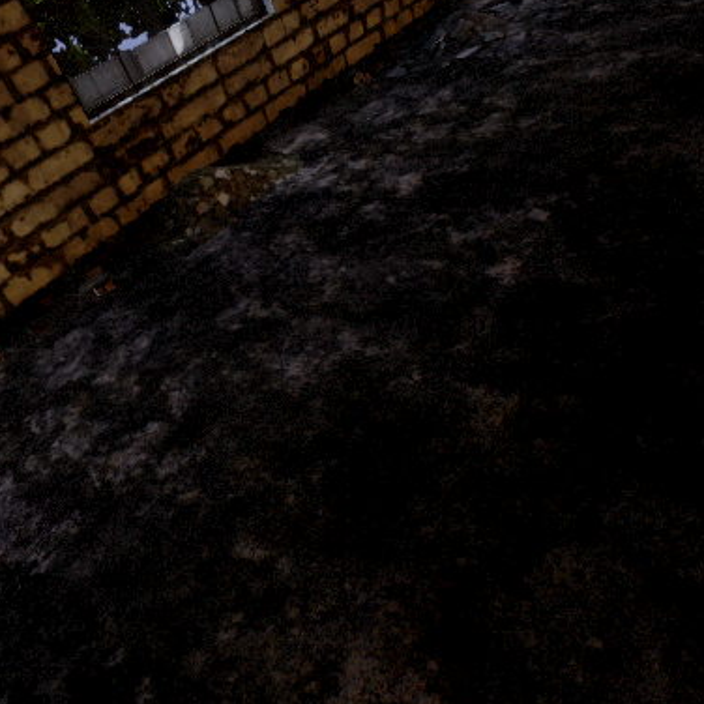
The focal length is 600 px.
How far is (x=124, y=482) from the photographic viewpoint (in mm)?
3590

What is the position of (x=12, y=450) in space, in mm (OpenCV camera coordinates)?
(-2485, 724, 4186)

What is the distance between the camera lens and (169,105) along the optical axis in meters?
6.97

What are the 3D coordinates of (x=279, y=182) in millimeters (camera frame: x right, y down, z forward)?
(-789, -1760, 6509)

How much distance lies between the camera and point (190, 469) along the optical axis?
3.52 metres

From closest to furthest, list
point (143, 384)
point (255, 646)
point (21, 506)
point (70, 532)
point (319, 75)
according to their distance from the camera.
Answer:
point (255, 646) → point (70, 532) → point (21, 506) → point (143, 384) → point (319, 75)

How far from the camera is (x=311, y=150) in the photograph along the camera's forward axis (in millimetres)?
6968

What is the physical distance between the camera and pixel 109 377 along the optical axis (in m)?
4.56

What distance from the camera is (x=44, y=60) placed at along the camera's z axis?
19.3 feet

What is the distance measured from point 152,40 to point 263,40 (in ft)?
65.3

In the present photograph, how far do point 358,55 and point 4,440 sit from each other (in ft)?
23.9

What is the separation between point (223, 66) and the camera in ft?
24.3

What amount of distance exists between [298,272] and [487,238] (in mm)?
1497

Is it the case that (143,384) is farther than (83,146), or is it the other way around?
(83,146)

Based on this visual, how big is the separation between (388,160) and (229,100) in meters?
2.61

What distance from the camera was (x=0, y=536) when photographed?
3.52 m

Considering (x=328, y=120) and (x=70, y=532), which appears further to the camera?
(x=328, y=120)

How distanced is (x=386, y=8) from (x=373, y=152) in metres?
4.08

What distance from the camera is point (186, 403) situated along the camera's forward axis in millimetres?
4026

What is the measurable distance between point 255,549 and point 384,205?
3.45 m

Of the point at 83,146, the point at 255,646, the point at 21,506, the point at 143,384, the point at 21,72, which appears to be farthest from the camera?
the point at 83,146

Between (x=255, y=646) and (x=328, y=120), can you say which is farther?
(x=328, y=120)

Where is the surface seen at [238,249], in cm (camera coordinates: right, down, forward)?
(-107, -92, 559)
